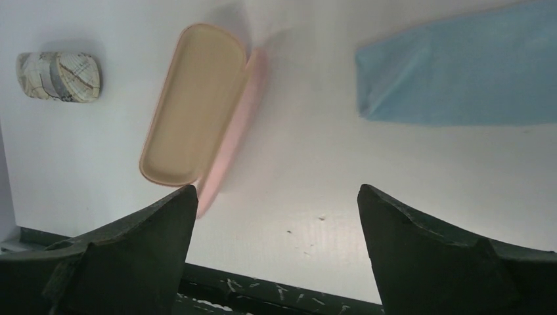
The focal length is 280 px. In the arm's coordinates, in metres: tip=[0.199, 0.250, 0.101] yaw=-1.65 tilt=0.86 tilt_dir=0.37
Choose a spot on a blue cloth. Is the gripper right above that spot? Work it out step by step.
Blue cloth: pixel (461, 72)
Spot straight below the gripper: (330, 163)
Error right in the image ≈ 0.089 m
Error up in the image ≈ 0.068 m
Image right, in the arm's axes = (cos(yaw), sin(yaw)) = (cos(-1.65), sin(-1.65)) = (-0.079, -0.997)
Image up, in the arm's axes = (-sin(yaw), cos(yaw)) = (0.997, -0.079)
Move = error right × image right + error up × image up = 0.089 × (-0.079, -0.997) + 0.068 × (0.997, -0.079) = (0.061, -0.094) m
New position = tip + move = (0.199, 0.250) + (0.061, -0.094) = (0.260, 0.156) m
Distance to move = √(0.061² + (-0.094)²) = 0.112 m
Lined up (within 0.02 m)? 0.112 ≥ 0.02, so no
